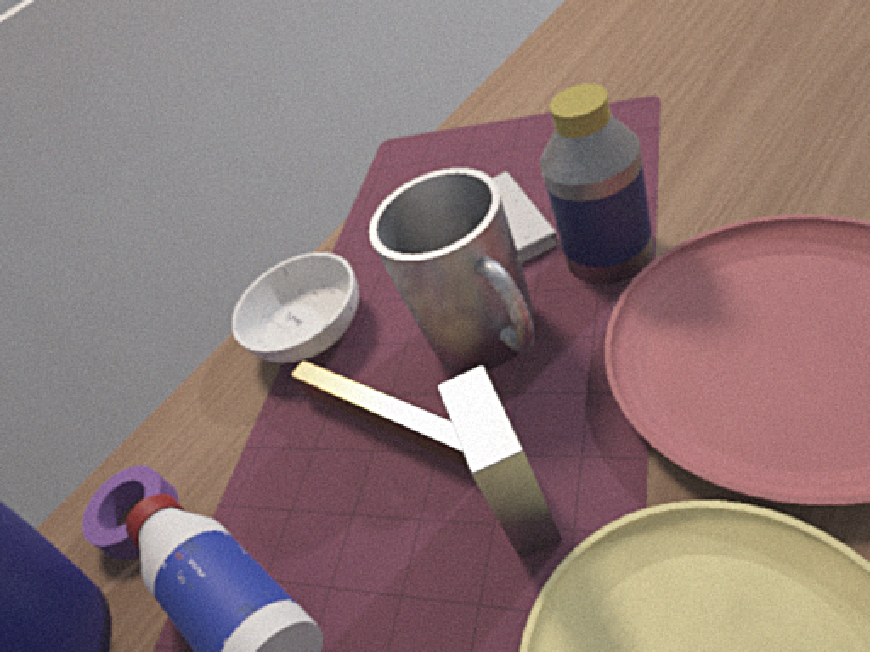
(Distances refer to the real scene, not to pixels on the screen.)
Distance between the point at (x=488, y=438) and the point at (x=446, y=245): 17 cm
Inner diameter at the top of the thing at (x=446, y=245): 7 cm
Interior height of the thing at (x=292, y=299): 2 cm
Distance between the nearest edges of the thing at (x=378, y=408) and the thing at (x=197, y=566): 9 cm
